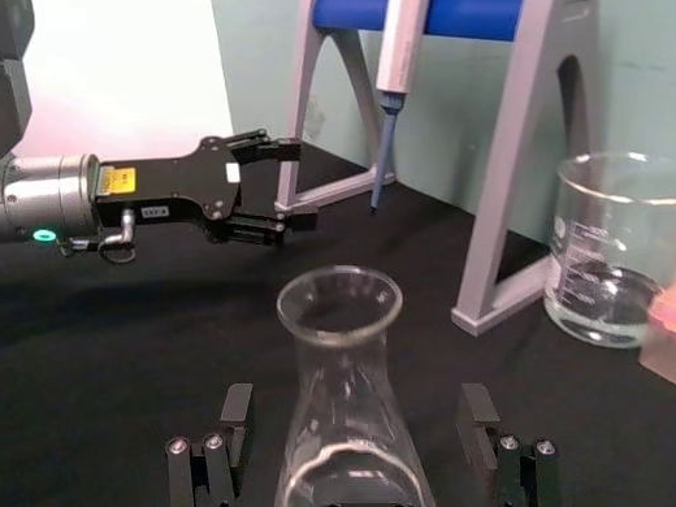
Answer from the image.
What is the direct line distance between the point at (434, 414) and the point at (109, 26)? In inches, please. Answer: Roughly 36.4 in
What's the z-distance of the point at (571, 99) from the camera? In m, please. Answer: Roughly 0.365 m
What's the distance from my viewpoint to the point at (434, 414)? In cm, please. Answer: Roughly 32.4 cm
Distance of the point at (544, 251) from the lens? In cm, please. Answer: Roughly 48.9 cm
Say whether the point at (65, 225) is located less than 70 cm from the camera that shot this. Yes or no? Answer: Yes
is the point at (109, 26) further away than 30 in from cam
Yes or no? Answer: Yes
